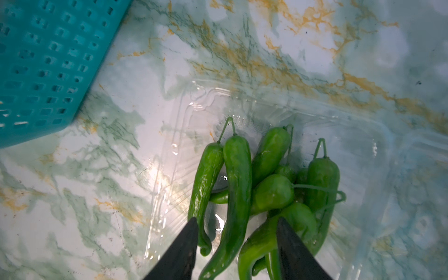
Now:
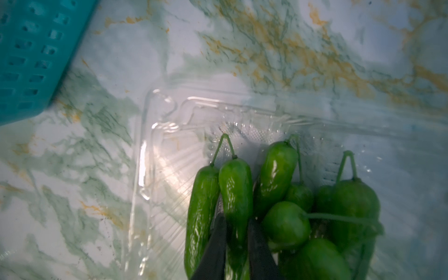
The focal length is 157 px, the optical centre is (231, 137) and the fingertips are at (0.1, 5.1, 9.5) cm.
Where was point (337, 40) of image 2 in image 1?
[287, 59]
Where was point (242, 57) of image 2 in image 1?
[220, 75]
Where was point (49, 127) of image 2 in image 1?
[71, 139]
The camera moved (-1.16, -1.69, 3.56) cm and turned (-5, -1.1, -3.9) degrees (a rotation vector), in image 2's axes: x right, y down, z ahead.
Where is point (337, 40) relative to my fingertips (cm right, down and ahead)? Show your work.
Same point in image 1: (287, 59)
Lens distortion: small
Corrected for the turn = (287, 59) rotated by (5, 1.1, 3.9) degrees = (299, 45)
Disparity in x = 299 − 337 = -38 px
Pixels from centre = 299 − 231 = 68 px
Depth = (focal length × move right − pixels from centre × move ahead) ÷ disparity = (157 × (-1.16) − 68 × 3.56) ÷ (-38) = (-182.12 − 242.08) ÷ (-38) = -424.2 ÷ (-38) = 11.2 cm
Right of the camera ≈ 7.6 cm
Down from the camera ≈ -6.5 cm
From the fingertips = (right, down, depth) − fingertips = (7.6, -6.5, 11.2) − (0.1, 5.1, 9.5) = (7.5, -11.6, 1.7) cm
If I closed now, would that point be between the fingertips? no
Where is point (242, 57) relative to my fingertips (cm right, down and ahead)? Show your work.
Same point in image 1: (220, 75)
Lens distortion: small
Corrected for the turn = (220, 75) rotated by (5, 1.1, 3.9) degrees = (228, 58)
Disparity in x = 228 − 242 = -14 px
Pixels from centre = 228 − 231 = -3 px
Depth = (focal length × move right − pixels from centre × move ahead) ÷ disparity = (157 × (-1.16) − (-3) × 3.56) ÷ (-14) = (-182.12 − (-10.68)) ÷ (-14) = -171.44 ÷ (-14) = 12.2 cm
Right of the camera ≈ 0.8 cm
Down from the camera ≈ -5.8 cm
From the fingertips = (right, down, depth) − fingertips = (0.8, -5.8, 12.2) − (0.1, 5.1, 9.5) = (0.7, -10.9, 2.7) cm
If I closed now, would that point be between the fingertips? no
